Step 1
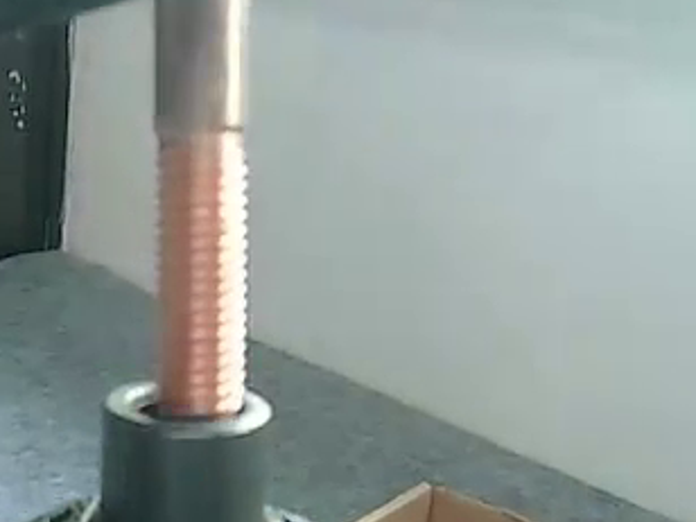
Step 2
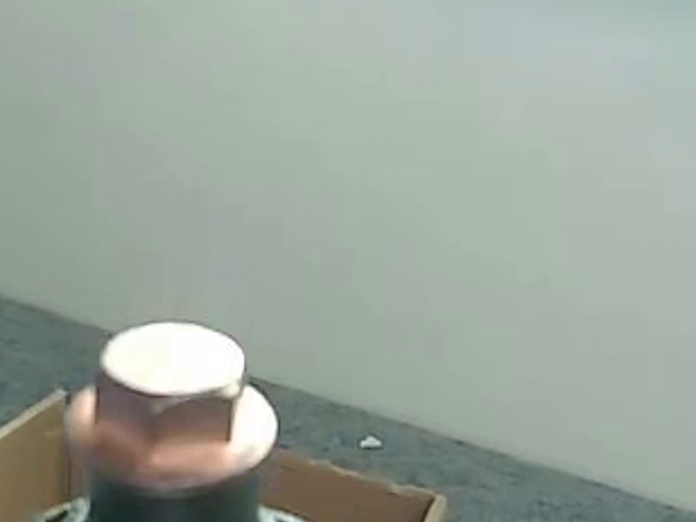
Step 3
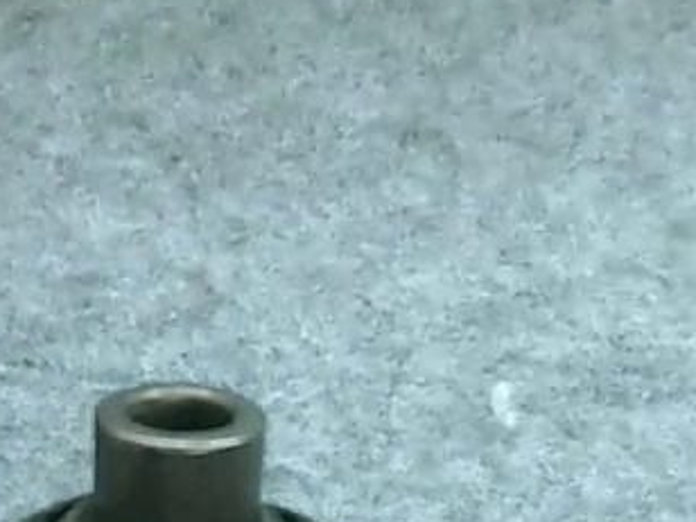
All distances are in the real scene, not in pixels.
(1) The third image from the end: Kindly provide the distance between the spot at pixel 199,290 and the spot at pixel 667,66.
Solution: approx. 40.5 cm
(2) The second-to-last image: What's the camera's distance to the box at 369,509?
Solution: approx. 35.5 cm
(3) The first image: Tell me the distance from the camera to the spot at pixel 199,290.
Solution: approx. 10.7 cm
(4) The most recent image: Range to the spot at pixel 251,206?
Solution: approx. 22.5 cm
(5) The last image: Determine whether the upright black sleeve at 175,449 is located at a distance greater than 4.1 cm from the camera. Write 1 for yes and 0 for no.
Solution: 1
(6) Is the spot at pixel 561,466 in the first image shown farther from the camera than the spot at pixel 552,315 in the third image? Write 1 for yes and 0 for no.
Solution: 1
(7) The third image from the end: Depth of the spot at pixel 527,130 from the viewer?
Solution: approx. 52.1 cm
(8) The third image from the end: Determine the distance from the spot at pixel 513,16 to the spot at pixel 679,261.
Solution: approx. 14.1 cm
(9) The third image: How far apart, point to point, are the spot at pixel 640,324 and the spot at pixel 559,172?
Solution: approx. 3.8 cm
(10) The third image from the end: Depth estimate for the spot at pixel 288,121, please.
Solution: approx. 62.5 cm
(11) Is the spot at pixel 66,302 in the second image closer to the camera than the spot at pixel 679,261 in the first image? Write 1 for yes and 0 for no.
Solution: 0
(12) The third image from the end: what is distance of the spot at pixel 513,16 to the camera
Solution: approx. 51.7 cm
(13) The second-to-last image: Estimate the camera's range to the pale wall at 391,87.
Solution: approx. 46.1 cm
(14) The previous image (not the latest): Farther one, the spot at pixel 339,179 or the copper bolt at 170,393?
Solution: the spot at pixel 339,179
